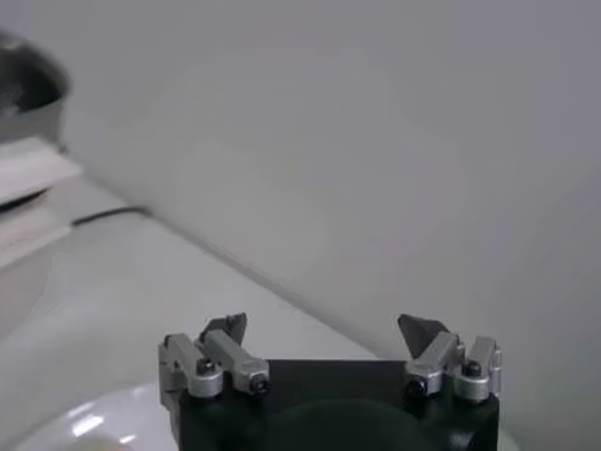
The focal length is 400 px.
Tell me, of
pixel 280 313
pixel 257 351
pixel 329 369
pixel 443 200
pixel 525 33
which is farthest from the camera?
pixel 280 313

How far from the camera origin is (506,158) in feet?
1.20

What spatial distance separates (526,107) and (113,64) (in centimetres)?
49.0

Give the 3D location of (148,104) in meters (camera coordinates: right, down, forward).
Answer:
(-0.199, -0.158, 0.528)

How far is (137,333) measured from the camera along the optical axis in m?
0.41

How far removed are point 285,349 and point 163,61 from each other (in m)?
0.38

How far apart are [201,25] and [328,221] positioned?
0.27m

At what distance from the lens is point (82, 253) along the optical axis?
46.2 centimetres

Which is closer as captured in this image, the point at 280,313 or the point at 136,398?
the point at 136,398

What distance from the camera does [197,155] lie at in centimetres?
52.7

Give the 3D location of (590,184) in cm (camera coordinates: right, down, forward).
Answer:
(25.4, -3.6, 34.4)

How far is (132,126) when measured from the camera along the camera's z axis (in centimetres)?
55.7

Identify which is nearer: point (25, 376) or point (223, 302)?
point (25, 376)

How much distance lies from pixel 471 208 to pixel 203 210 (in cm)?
34.8

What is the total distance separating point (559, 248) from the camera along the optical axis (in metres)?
0.37

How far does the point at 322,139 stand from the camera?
1.443ft

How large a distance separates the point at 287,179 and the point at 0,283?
293mm

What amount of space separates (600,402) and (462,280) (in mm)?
189

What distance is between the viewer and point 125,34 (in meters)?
0.51

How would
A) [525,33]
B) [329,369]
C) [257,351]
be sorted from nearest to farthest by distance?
1. [329,369]
2. [525,33]
3. [257,351]

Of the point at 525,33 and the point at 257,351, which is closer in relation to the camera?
the point at 525,33

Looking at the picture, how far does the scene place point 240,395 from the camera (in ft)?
0.47

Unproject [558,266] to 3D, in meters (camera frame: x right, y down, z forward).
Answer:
(0.249, 0.040, 0.380)
